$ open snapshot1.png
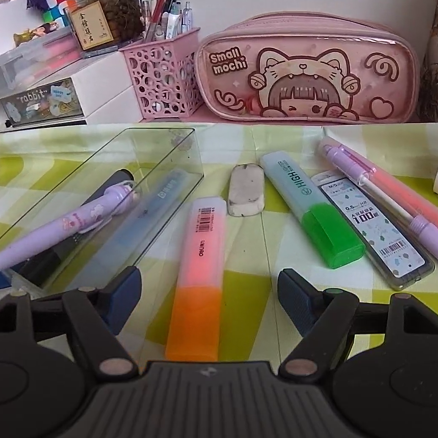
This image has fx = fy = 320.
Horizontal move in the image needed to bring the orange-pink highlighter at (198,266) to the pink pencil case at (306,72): right.
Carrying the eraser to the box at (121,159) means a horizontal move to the left in the frame.
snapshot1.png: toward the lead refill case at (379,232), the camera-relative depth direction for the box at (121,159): closer
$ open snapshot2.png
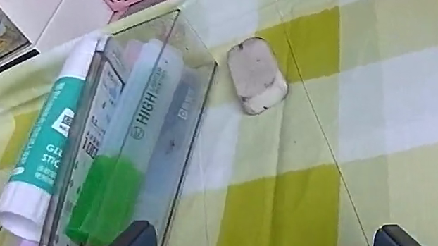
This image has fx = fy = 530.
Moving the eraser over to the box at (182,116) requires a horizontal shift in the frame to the left.
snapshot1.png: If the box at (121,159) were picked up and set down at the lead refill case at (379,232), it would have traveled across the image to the right.
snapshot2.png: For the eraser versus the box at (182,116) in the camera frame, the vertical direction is up.
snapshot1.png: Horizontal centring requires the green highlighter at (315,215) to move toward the left.
